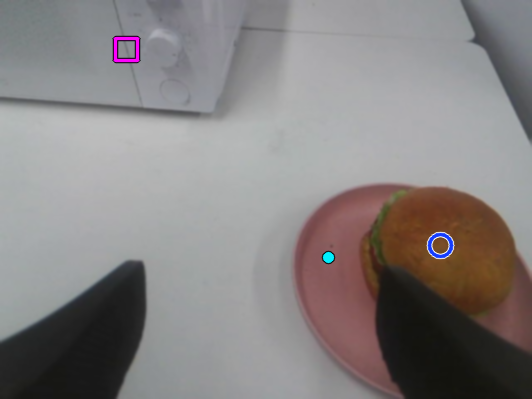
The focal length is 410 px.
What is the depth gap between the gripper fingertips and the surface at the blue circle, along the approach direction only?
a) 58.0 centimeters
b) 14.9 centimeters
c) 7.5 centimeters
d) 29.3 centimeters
b)

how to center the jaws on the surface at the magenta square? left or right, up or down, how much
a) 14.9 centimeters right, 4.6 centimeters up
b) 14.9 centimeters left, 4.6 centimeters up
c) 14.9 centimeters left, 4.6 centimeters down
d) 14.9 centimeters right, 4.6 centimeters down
b)

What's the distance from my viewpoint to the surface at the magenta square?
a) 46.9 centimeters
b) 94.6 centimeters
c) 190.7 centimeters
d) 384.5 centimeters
a)

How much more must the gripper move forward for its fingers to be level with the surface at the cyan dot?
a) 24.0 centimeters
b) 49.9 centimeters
a)

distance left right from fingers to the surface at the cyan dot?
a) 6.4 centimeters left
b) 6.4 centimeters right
b)

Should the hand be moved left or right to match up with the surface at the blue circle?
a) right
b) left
a)

